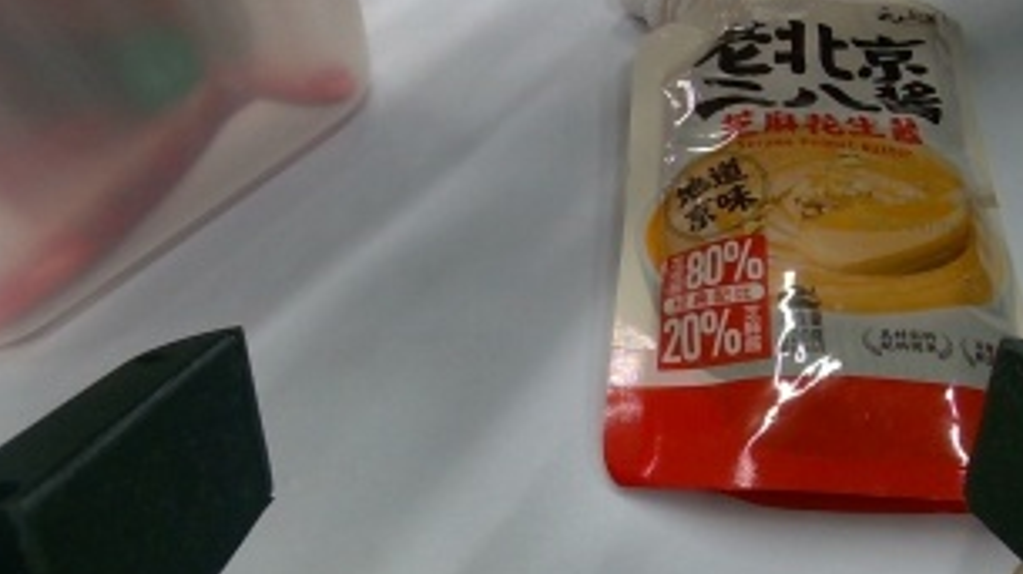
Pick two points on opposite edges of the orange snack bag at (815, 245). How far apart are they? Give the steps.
True size ≈ 8.4 cm
Edges: (625, 229), (1009, 262)
Size in pixels = √((1009 − 625)² + (262 − 229)²) = 385 px
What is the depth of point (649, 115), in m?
0.185
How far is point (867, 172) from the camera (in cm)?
16.0
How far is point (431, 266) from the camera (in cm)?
17.8
